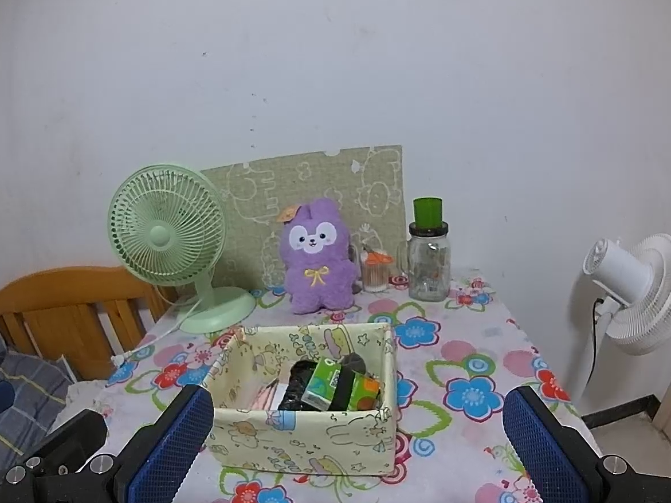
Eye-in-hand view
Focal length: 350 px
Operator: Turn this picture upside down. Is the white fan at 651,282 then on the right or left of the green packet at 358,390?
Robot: left
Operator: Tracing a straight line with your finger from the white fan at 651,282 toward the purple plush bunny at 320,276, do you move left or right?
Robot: left
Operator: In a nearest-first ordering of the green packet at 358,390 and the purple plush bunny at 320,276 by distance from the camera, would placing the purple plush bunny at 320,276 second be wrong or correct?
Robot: correct
